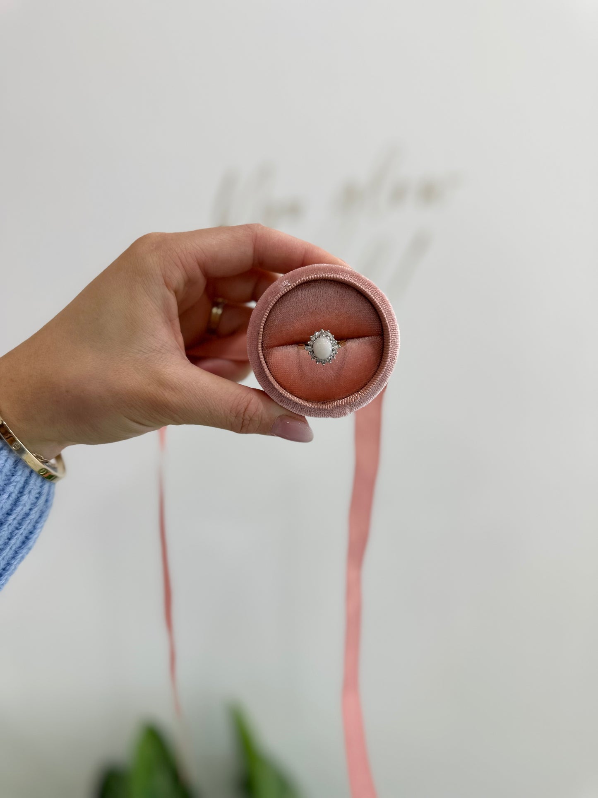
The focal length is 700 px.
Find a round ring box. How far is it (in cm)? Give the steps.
Pixel: (311, 316)
Opposite edges: (311, 415), (333, 266)
Apparent span = sqrt((333 - 311)^2 + (415 - 266)^2) = 151 px
True span: about 5.3 cm
Depth = focal length * true span / apparent span = 700 * 5.3 / 151 = 24.6 cm
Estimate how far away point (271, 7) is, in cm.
33.9
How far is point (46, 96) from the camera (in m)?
0.36
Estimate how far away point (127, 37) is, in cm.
35.0
